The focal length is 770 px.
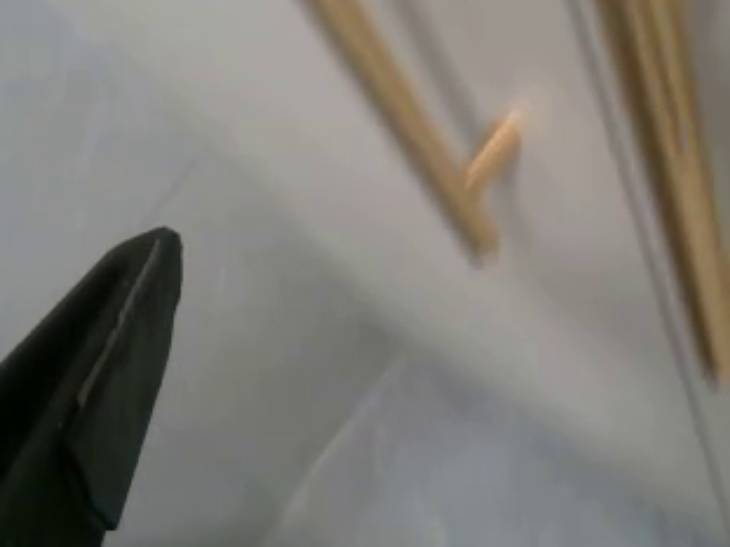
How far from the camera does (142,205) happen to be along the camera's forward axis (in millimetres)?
606

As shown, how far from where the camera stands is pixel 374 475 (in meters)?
0.860

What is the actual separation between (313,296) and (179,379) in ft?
0.486

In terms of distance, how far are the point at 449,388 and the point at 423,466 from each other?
9.2cm

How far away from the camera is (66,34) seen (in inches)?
19.99

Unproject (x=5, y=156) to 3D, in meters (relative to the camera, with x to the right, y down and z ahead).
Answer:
(-0.235, -0.077, 0.525)

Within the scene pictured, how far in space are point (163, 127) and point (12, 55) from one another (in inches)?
4.59

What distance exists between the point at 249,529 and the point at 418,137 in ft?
2.445

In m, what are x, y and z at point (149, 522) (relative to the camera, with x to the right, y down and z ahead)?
(-0.206, 0.240, 0.757)

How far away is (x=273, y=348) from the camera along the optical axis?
762 mm

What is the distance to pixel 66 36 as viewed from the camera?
509mm

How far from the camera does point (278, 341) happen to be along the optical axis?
76.3cm

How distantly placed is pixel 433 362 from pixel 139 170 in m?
0.432

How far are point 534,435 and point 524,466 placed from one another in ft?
0.109

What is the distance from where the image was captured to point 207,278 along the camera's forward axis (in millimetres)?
675

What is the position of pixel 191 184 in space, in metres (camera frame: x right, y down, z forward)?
(-0.136, -0.070, 0.623)

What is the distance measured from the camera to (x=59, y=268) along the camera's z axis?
0.587 metres

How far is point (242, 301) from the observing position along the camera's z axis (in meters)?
0.712

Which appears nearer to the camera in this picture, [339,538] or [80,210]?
[80,210]
